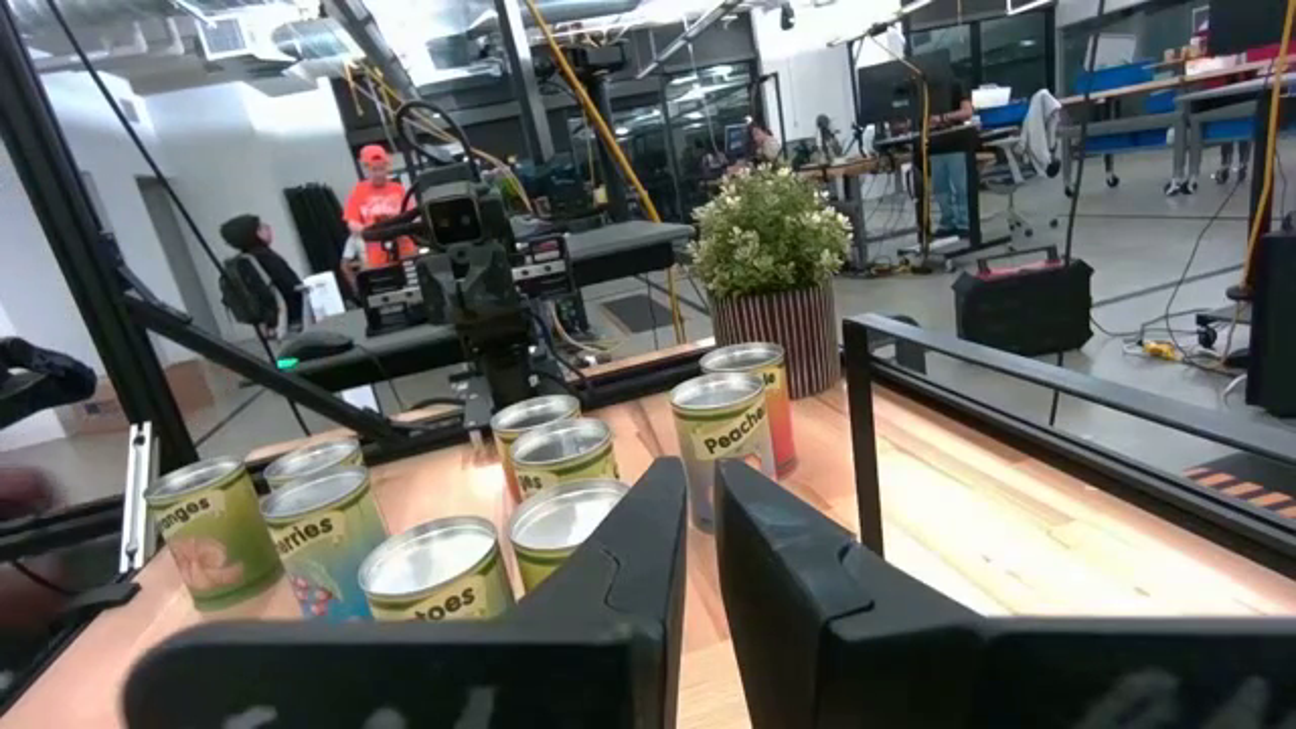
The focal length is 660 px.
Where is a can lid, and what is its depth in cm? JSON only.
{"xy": [320, 489], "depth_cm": 41.9}
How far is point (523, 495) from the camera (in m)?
0.417
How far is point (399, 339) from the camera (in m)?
1.021
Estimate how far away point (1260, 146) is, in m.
2.374
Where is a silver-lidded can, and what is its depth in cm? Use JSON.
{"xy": [434, 578], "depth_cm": 30.8}
